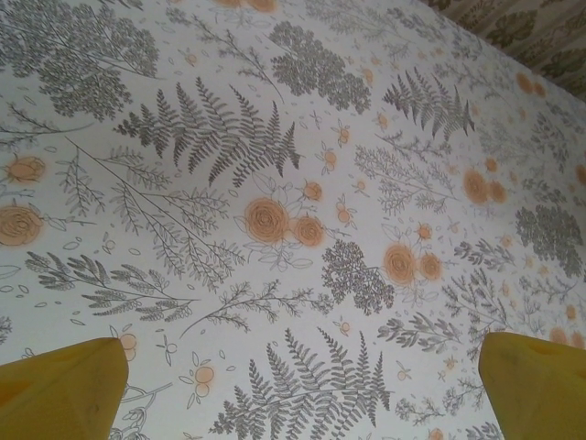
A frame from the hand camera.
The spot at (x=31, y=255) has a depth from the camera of 22.7 cm.
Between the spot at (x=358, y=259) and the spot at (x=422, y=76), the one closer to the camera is the spot at (x=358, y=259).
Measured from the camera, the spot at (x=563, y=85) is 66.6 cm away.
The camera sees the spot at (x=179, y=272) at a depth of 26.4 cm.
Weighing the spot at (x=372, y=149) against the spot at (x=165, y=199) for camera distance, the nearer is the spot at (x=165, y=199).
